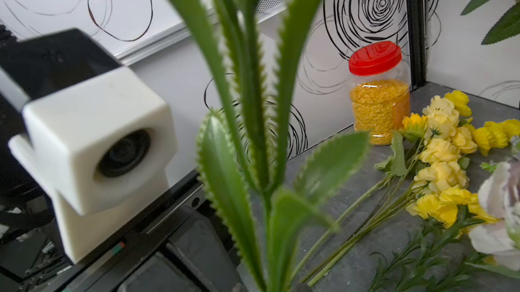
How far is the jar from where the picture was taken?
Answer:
Looks like 55.1 centimetres.
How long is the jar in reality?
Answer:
Around 21.8 centimetres, longest side.
